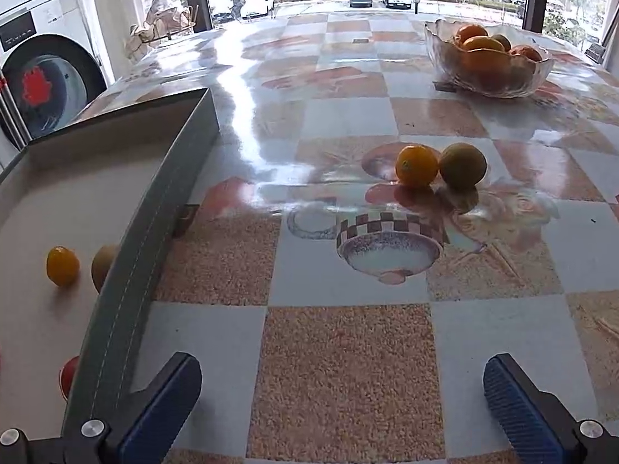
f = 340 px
How far does the camera sit from the tan round fruit at pixel (463, 165)?
1. 8.8cm
2. 16.8cm
=> 2.
need width of the large orange at pixel (417, 162)
1. 2.3cm
2. 4.6cm
=> 1.
Compute the depth of the large orange at pixel (417, 162) in camera coordinates.
1. 9.7cm
2. 16.9cm
=> 2.
Can you tell how far the bowl at pixel (491, 72) is from the camera?
1. 49.6cm
2. 23.4cm
=> 2.
